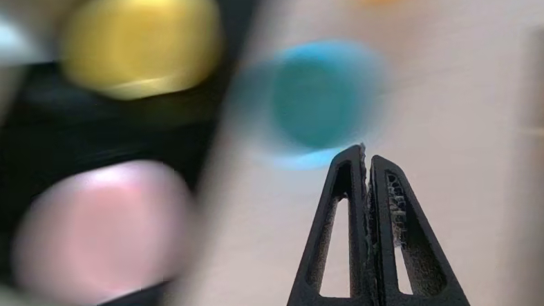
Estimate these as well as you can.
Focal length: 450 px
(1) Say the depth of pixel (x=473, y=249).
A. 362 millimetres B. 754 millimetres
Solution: A
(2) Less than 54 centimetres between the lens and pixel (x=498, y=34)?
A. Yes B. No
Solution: A
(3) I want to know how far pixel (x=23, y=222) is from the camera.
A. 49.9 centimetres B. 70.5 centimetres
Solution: A
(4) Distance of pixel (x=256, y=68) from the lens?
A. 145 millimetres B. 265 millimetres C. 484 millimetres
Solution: C
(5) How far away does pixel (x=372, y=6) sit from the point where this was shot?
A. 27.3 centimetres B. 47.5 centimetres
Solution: B
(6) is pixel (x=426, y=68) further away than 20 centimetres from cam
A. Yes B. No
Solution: A
